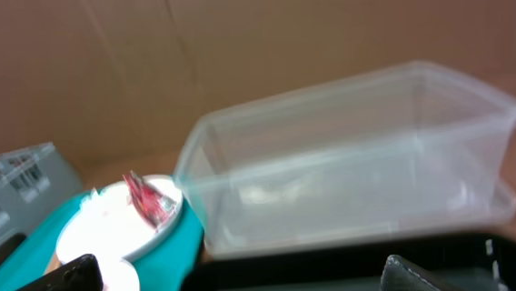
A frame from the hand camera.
Prompt: You're looking through the wrist camera. How would you move to aim straight at the black tray at pixel (x=241, y=283)? No need to be exact.
Response: Relative to where the gripper currently aims, the black tray at pixel (x=241, y=283) lies 0 in to the right and 6 in down.

